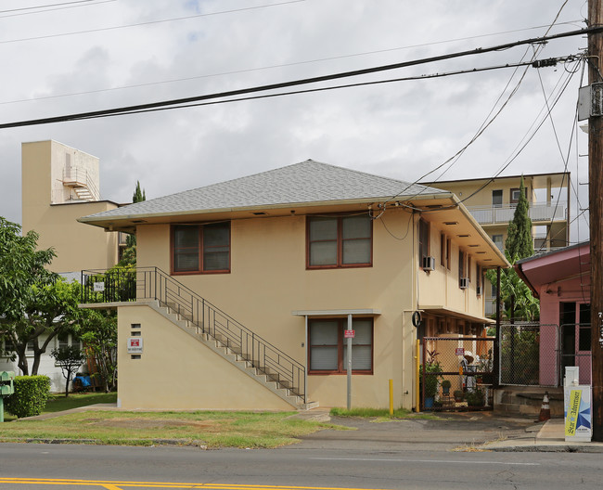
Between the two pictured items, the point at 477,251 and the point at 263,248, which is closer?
the point at 263,248

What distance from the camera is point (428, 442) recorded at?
16.1m

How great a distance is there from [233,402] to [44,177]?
42.3 metres

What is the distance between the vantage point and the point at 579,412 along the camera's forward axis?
14.9 m

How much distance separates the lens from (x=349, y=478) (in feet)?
35.9

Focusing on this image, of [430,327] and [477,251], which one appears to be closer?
[430,327]

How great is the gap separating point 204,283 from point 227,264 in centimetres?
93

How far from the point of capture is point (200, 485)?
34.3 ft

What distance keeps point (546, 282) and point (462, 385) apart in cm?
458

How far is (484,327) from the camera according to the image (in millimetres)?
37969

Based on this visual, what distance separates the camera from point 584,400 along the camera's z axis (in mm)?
15086

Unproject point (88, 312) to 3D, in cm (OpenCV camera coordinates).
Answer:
(-817, 258, 3047)

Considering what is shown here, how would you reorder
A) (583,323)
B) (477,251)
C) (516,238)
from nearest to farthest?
(583,323) < (477,251) < (516,238)

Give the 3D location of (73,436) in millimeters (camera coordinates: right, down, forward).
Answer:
(-4828, 4061, 16828)

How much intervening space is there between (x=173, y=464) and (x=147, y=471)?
2.70ft

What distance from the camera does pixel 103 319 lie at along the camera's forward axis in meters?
31.8

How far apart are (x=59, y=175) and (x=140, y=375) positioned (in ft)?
133

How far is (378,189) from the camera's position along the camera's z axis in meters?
22.8

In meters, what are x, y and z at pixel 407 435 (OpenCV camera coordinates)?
(2.30, 4.14, 17.22)

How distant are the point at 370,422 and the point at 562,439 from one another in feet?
18.8

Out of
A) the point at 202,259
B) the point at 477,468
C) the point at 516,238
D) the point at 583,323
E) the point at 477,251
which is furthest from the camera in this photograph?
the point at 516,238

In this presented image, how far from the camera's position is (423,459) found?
42.6ft

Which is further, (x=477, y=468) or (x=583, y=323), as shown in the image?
(x=583, y=323)
